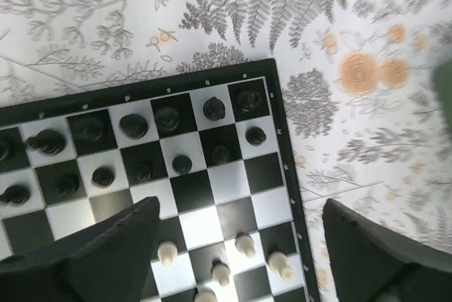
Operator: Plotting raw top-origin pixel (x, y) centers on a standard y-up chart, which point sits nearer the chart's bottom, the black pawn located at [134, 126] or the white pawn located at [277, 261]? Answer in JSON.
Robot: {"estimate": "the black pawn"}
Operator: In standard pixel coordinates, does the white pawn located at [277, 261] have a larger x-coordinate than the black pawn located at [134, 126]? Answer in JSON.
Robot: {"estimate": "yes"}
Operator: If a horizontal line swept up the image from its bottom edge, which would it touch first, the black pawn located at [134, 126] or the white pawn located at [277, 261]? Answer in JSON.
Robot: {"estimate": "the white pawn"}
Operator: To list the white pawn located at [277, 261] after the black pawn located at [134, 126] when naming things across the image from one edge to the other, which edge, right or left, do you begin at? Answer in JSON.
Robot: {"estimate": "left"}
